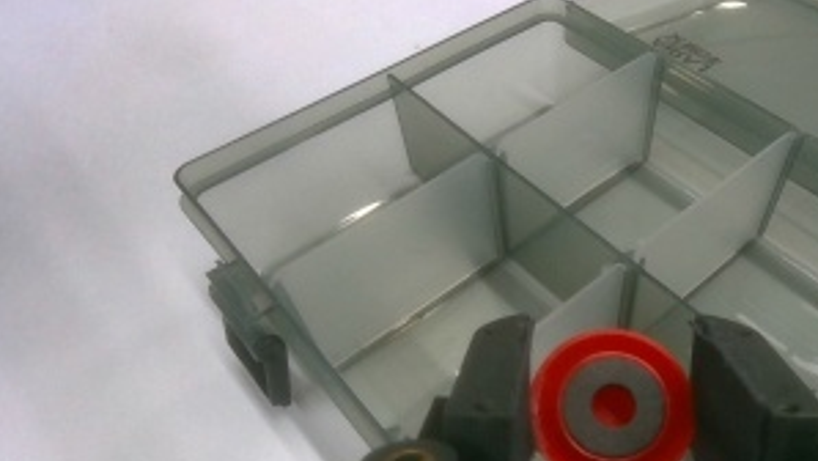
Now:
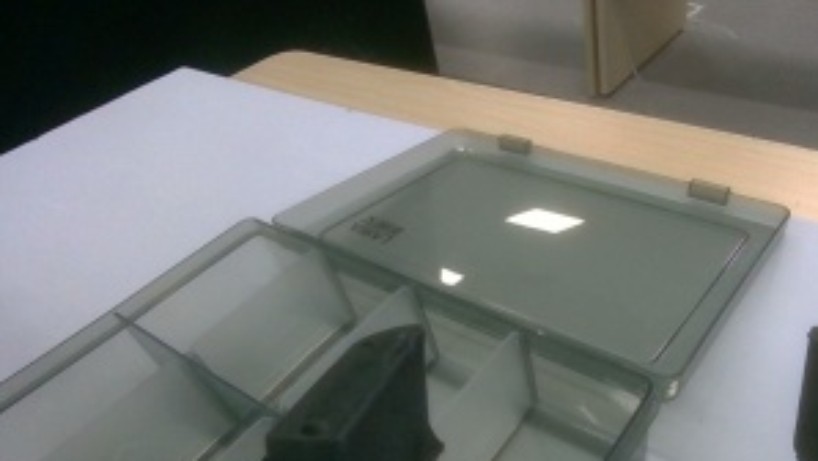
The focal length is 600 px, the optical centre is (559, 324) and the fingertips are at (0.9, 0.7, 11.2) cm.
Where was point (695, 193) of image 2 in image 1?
out of view
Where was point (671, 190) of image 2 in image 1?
out of view
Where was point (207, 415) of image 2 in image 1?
[482, 232]
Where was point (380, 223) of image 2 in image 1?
[689, 45]
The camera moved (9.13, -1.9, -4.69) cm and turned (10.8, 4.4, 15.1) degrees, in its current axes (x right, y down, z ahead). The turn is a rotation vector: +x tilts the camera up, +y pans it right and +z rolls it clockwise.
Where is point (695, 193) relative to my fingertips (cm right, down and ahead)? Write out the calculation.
Match in image 1: out of view, so can't triangulate
Depth by eye: about 29.3 cm
Right of the camera = (x - centre x) * depth / focal length = (695 - 559) * 29.3 / 600 = 6.6 cm
Down from the camera = (y - centre y) * depth / focal length = (193 - 324) * 29.3 / 600 = -6.4 cm
From the fingertips = (right, down, depth) - fingertips = (6.6, -6.4, 29.3) - (0.9, 0.7, 11.2) = (5.7, -7.1, 18.1) cm
Between the fingers? no
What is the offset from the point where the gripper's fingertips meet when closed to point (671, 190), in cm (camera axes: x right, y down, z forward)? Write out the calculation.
Match in image 1: out of view, so can't triangulate
Depth by eye: about 29.4 cm
Right of the camera = (x - centre x) * depth / focal length = (671 - 559) * 29.4 / 600 = 5.5 cm
Down from the camera = (y - centre y) * depth / focal length = (190 - 324) * 29.4 / 600 = -6.6 cm
From the fingertips = (right, down, depth) - fingertips = (5.5, -6.6, 29.4) - (0.9, 0.7, 11.2) = (4.6, -7.3, 18.2) cm
Between the fingers? no
